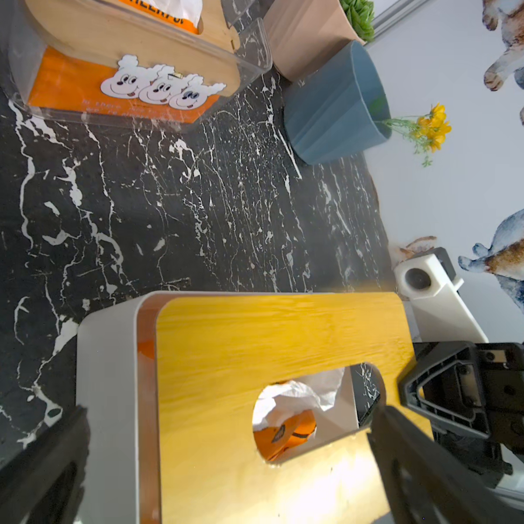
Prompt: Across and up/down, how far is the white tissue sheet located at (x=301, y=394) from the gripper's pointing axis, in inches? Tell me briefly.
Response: The gripper should go 1.6 inches right and 2.6 inches down.

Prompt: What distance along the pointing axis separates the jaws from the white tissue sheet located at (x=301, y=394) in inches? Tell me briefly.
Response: 2.5 inches from the fingertips.

